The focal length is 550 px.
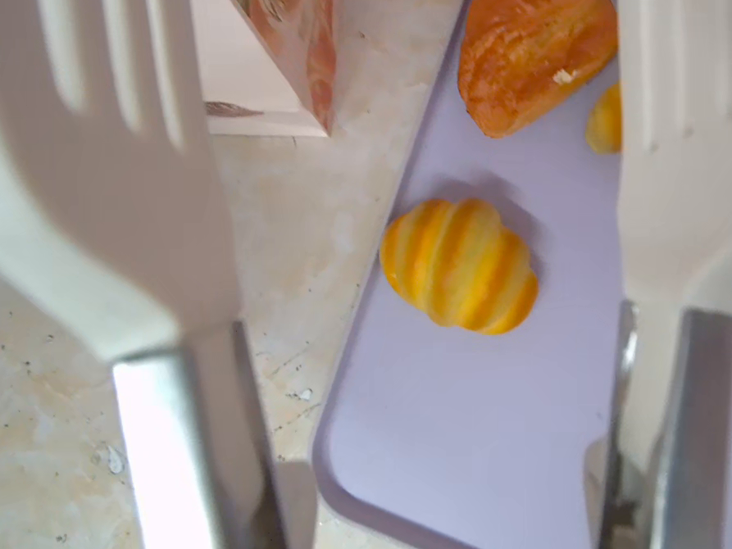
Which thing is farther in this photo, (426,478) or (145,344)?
(426,478)

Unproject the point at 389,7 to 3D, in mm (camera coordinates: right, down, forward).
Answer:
(18, -171, 362)

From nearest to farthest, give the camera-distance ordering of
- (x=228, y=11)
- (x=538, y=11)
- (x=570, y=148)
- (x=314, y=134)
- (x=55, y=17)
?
(x=55, y=17)
(x=228, y=11)
(x=538, y=11)
(x=570, y=148)
(x=314, y=134)

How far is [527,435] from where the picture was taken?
31.4cm

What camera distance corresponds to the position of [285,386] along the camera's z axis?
0.35m

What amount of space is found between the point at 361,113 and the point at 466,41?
0.08 metres

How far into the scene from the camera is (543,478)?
0.31 meters

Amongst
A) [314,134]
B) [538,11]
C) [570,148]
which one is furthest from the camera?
[314,134]

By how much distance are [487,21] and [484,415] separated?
0.702ft

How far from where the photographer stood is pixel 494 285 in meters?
0.29

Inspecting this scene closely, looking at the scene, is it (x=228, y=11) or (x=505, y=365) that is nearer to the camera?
(x=228, y=11)

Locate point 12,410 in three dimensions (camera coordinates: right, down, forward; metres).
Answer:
(-0.210, 0.074, 0.390)

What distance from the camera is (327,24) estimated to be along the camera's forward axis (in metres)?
0.34

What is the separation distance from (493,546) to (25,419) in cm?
29.0

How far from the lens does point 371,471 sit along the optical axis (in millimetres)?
333

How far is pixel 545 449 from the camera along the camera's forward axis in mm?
311

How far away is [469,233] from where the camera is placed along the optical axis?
0.938 ft

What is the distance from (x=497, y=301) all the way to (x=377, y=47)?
18.3 cm

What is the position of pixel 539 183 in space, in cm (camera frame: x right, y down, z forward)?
(10.9, -5.3, 32.5)

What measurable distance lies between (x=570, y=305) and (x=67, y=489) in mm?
315

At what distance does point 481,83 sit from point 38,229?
11.77 inches

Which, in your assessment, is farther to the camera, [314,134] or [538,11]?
[314,134]

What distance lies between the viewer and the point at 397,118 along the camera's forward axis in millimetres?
353
